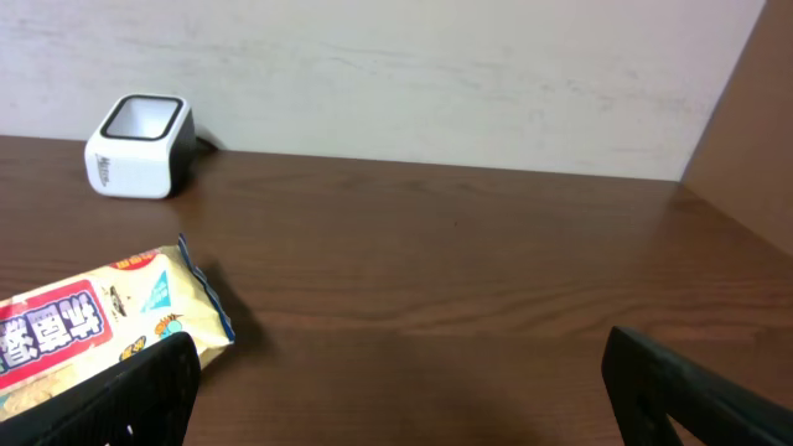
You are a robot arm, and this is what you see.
fingertips to the yellow snack bag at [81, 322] under 92 mm? Yes or no?
Answer:
no
